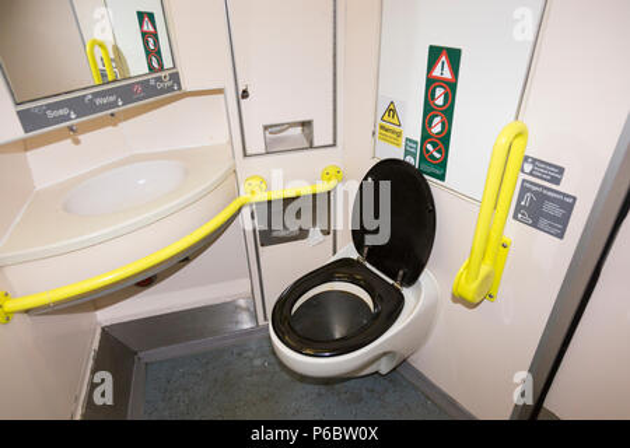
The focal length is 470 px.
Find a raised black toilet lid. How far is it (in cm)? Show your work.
Location: (402, 220)
Edges: (389, 158), (402, 284)
Apparent size = √((402 - 389)² + (284 - 158)²) = 127 px
Real size ≈ 37.0 cm
Distance from the camera = focal length × real size / apparent size = 470 × 37.0 / 127 = 136.9 cm
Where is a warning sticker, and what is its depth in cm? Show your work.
Location: (438, 109)
Edges: (431, 177), (445, 46)
Apparent size = √((445 - 431)² + (177 - 46)²) = 132 px
Real size ≈ 33.5 cm
Distance from the camera = focal length × real size / apparent size = 470 × 33.5 / 132 = 119.3 cm
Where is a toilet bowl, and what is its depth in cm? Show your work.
Location: (367, 286)
Edges: (317, 375), (423, 177)
Apparent size = √((423 - 317)² + (375 - 177)²) = 225 px
Real size ≈ 66.8 cm
Distance from the camera = focal length × real size / apparent size = 470 × 66.8 / 225 = 139.5 cm
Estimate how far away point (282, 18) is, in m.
1.343
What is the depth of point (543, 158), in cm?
104.6
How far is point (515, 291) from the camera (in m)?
1.204
